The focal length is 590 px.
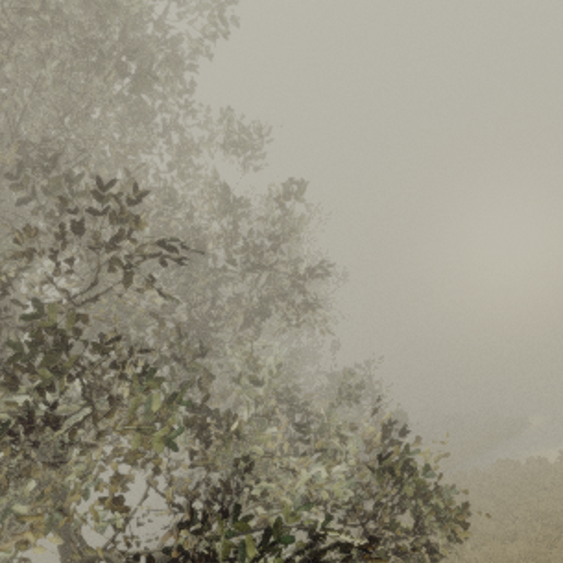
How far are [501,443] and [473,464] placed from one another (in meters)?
4.63

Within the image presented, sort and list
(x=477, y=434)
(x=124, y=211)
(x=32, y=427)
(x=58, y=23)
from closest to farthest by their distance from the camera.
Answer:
(x=32, y=427), (x=124, y=211), (x=58, y=23), (x=477, y=434)

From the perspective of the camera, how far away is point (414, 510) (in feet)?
33.9

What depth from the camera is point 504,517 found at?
745 inches

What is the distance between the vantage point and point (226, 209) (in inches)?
458

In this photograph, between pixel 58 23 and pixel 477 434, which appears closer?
pixel 58 23

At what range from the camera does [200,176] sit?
1273 cm

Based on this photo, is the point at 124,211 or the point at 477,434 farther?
the point at 477,434

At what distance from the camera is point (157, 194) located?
12.0 metres

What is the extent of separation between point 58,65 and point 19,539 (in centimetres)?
606

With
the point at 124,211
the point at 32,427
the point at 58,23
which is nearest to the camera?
the point at 32,427

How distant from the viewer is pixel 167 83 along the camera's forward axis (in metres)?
10.2

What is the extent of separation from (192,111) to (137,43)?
5.16 feet

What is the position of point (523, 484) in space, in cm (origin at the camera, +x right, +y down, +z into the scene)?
(854, 722, 2065)

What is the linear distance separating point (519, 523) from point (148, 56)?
1579cm

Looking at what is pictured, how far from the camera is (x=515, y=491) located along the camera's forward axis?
2052cm

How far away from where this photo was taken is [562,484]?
64.8 feet

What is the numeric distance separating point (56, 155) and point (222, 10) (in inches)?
193

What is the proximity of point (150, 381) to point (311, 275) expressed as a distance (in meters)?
7.29
